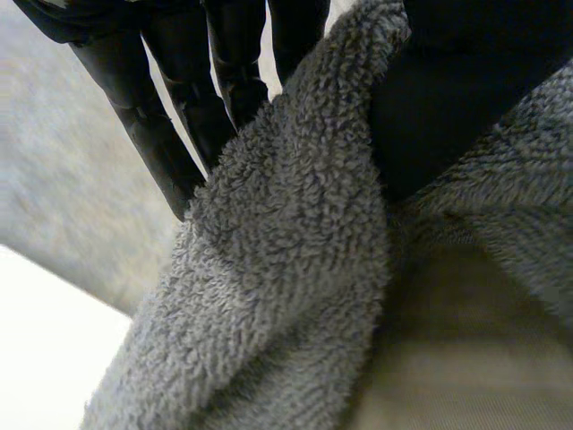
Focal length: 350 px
### How far back from the lens is the surface at x=45, y=137?
17.7 inches

### How far back from the lens is the surface at x=25, y=364?
13.0 inches

### How far back from the lens is the surface at x=69, y=371?
13.9 inches

### How far back from the lens is the surface at x=51, y=391?
12.8 inches

### How far back from the lens is the surface at x=162, y=219?
19.7 inches

### How far back from the lens is the surface at x=57, y=125?
17.8 inches

